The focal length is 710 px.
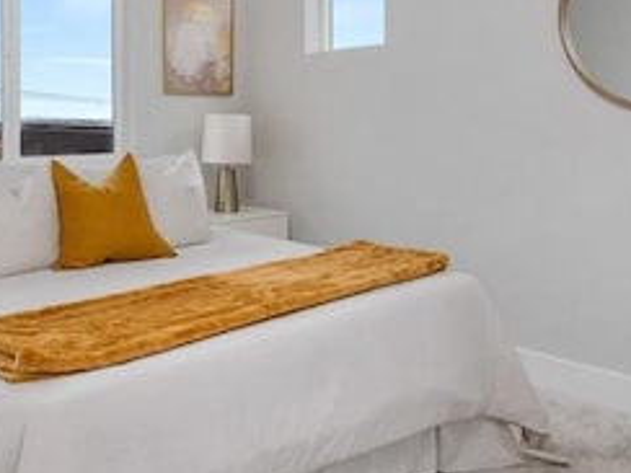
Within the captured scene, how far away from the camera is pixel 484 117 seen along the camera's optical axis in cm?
320

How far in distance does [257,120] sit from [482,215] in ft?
5.36

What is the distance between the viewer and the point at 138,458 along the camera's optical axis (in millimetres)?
1564

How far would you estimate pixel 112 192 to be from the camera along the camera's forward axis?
110 inches

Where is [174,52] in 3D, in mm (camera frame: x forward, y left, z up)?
(3916, 807, 1065)

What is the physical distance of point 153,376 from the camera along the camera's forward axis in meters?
1.63

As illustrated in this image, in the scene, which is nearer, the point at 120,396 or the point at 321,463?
the point at 120,396

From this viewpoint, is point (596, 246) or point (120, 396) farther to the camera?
point (596, 246)

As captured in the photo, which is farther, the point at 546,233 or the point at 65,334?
the point at 546,233

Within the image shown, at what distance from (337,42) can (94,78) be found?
1377mm

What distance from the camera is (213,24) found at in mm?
4080

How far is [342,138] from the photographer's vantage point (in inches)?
151

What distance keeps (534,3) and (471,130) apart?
0.64m

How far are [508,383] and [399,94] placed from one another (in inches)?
63.4

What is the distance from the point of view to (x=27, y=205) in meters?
2.63

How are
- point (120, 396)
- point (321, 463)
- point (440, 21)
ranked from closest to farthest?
point (120, 396), point (321, 463), point (440, 21)

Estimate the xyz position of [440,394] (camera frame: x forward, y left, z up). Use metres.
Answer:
(2.28, -0.39, -0.46)

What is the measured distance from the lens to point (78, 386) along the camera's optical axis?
5.04ft

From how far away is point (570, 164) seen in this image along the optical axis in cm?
297

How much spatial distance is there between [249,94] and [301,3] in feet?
2.26

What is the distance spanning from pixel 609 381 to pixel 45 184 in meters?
2.38

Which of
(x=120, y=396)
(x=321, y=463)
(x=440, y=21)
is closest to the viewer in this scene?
(x=120, y=396)

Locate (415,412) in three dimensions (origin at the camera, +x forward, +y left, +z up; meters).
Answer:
(2.20, -0.29, -0.50)
